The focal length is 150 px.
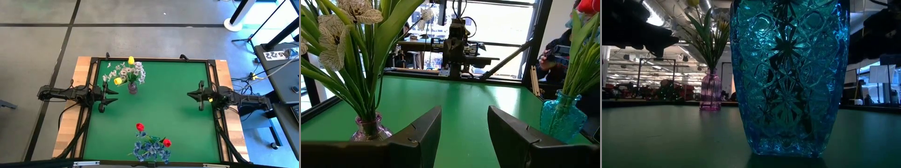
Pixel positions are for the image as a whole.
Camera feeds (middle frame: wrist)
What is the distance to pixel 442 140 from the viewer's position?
36.6cm

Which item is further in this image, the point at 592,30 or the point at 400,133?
the point at 592,30

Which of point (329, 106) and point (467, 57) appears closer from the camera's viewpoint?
point (329, 106)

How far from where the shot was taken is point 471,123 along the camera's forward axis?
0.439 meters

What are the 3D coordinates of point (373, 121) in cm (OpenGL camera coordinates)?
(-9.3, -4.3, -17.9)

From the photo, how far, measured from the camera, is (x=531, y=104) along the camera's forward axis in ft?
1.942

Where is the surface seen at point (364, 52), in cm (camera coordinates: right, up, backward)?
(-8.1, 3.1, -13.9)

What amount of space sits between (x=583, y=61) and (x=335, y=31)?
0.408 meters

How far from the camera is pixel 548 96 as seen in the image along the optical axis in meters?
0.782

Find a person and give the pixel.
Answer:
[563,39]

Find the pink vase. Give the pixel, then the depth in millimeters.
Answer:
(371, 129), 179 millimeters

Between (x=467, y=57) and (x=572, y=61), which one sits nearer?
(x=572, y=61)

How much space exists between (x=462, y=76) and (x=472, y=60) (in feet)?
0.400

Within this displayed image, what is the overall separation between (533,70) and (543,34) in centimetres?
17.0

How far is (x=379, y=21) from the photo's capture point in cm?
11.9

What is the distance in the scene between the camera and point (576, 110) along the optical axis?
13.27 inches

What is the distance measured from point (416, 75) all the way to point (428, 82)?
0.351 ft

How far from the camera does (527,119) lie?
487 mm

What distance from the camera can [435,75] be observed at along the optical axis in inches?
31.53
